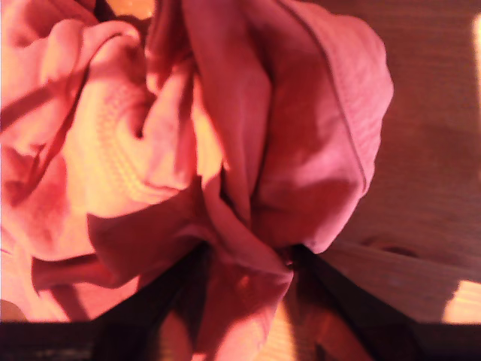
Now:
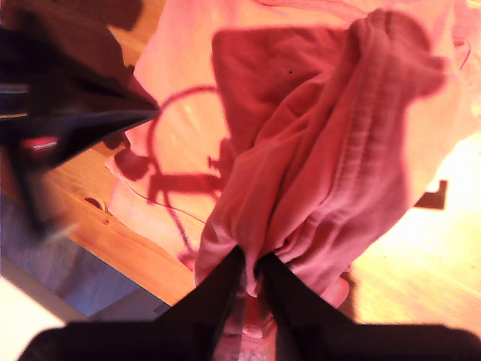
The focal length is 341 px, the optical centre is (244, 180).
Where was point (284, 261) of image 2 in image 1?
moved
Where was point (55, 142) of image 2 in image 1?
out of view
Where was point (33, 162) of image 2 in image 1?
out of view
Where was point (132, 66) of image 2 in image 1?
out of view
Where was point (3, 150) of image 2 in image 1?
out of view
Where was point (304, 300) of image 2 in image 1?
on the gripper
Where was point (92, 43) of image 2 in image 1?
out of view
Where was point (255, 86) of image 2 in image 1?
out of view
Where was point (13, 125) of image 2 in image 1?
out of view
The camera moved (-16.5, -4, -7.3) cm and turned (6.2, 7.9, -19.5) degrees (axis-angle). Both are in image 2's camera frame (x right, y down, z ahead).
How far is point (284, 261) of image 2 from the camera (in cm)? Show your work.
In image 1: it moved, so can't triangulate
Depth by eye ≈ 11.6 cm
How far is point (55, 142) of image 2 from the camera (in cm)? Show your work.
In image 1: out of view, so can't triangulate
Depth by eye ≈ 17.9 cm
